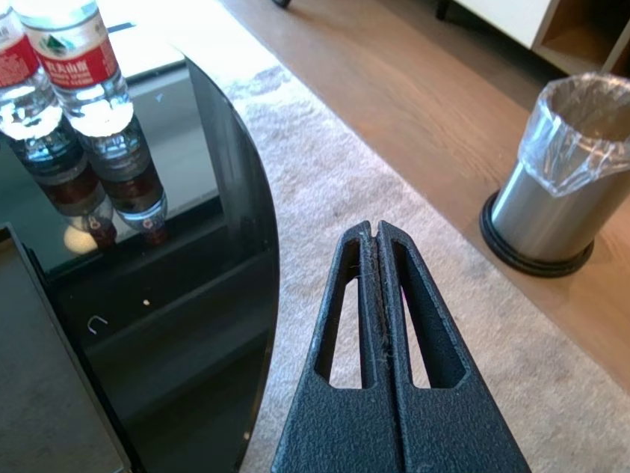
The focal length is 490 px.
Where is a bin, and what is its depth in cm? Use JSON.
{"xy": [595, 105], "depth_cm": 82.9}
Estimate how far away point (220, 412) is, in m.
0.346
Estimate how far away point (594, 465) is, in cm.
76.0
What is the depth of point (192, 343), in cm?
37.3
